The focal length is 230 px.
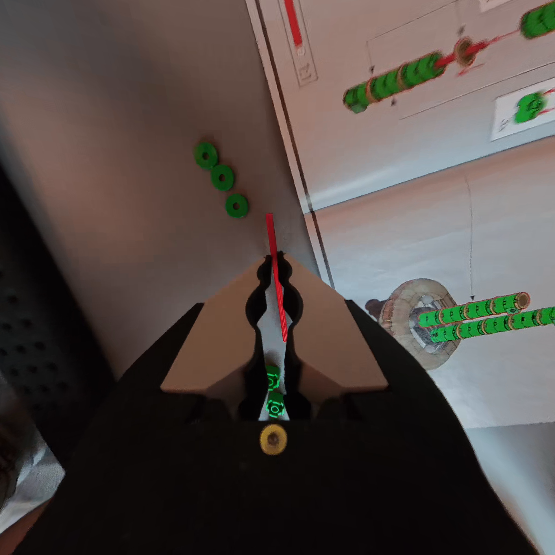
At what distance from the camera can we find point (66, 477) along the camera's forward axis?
0.048 m

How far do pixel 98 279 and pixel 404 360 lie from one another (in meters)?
0.226

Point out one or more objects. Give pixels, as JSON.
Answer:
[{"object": "thin red rod", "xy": [275, 270]}]

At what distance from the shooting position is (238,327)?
0.084 meters

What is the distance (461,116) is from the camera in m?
0.119

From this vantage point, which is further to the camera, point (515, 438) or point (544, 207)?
point (515, 438)

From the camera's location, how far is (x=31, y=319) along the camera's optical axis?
0.189 meters

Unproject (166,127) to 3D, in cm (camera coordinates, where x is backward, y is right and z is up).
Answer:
(-15.2, -7.2, 9.8)

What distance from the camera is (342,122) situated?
0.423ft

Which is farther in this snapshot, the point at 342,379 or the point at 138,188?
the point at 138,188

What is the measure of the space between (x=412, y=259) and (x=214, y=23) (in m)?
0.182

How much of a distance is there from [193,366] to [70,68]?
0.209 meters

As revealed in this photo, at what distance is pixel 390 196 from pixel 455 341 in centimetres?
11.3

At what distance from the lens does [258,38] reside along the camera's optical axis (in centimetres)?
13.0

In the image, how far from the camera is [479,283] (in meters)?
0.151

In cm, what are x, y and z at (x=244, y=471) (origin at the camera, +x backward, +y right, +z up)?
(-4.6, -0.6, -3.8)

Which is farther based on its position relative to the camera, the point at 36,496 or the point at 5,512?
the point at 36,496

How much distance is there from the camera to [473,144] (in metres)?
0.123
